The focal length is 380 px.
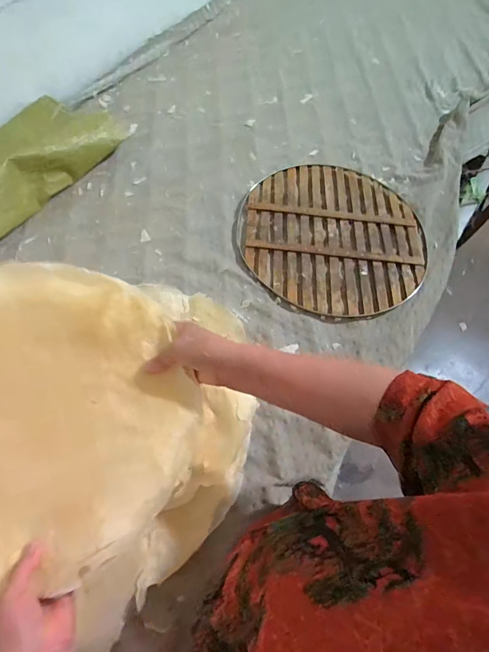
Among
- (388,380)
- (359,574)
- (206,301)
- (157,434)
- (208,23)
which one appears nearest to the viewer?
(359,574)

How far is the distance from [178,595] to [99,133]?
85.5 cm

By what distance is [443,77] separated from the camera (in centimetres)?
105.1

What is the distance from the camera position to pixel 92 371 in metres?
0.487

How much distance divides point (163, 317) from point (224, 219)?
15.18 inches

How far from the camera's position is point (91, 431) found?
1.550ft

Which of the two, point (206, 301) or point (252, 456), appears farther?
point (206, 301)

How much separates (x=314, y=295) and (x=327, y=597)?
20.89 inches

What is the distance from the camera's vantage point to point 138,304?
494mm

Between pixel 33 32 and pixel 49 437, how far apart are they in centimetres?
87.3

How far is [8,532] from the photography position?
0.422 meters

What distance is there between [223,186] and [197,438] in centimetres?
55.2

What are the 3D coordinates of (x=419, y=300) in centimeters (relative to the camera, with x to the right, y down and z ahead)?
(33.1, -4.7, 72.0)

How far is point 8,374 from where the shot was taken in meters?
0.468

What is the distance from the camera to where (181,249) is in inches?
30.50

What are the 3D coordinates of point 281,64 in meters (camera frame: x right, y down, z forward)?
(0.101, -0.719, 1.049)

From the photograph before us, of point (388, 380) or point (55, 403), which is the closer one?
point (388, 380)

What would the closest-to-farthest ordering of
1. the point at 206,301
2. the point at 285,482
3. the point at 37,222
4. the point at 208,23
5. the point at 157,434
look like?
the point at 157,434
the point at 285,482
the point at 206,301
the point at 37,222
the point at 208,23

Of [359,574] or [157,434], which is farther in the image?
[157,434]

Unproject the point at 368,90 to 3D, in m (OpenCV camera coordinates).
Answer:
(0.332, -0.626, 1.017)

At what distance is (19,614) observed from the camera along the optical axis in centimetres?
36.7

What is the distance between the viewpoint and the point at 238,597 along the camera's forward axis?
0.304m

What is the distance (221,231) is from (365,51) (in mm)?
750
